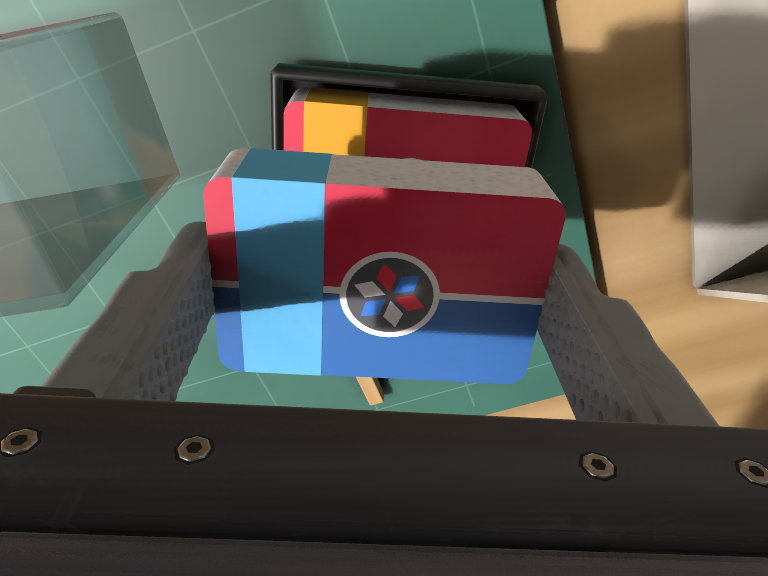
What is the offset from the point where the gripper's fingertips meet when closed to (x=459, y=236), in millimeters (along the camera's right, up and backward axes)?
(20, 6, 22)

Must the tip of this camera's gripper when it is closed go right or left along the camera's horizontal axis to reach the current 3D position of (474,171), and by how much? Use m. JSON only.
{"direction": "right", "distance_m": 0.025}

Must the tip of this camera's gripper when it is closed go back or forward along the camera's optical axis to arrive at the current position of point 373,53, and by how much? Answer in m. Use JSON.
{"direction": "forward", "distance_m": 0.051}

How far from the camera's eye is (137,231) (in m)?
0.252

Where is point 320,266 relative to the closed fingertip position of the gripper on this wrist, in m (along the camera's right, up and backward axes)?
(-0.015, -0.001, 0.018)

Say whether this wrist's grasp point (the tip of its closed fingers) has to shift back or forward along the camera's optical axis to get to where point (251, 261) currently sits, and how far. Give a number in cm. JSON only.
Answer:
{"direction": "back", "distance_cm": 1.9}

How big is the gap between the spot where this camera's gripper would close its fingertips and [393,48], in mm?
98

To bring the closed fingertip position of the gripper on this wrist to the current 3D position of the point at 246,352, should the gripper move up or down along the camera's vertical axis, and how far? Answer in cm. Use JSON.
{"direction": "down", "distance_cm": 2.5}

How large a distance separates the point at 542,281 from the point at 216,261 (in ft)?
0.277

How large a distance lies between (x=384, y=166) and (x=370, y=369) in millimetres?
57

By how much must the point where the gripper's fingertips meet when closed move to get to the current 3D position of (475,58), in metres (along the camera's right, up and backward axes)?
(0.036, 0.080, -0.052)

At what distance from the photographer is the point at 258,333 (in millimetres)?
156

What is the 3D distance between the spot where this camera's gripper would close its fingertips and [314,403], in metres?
0.161

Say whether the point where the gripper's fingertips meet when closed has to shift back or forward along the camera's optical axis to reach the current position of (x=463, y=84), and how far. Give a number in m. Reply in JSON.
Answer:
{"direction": "forward", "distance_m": 0.046}

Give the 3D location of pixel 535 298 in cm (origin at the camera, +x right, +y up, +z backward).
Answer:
(4.0, -0.3, -15.1)

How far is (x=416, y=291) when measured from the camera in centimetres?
15.0

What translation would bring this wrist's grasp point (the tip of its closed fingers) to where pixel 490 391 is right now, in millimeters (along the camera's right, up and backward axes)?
(58, -62, -138)

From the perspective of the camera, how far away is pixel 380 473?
0.224 feet

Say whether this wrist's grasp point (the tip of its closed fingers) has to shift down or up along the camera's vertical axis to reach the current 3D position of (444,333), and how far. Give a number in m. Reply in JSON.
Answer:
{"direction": "down", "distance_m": 0.020}
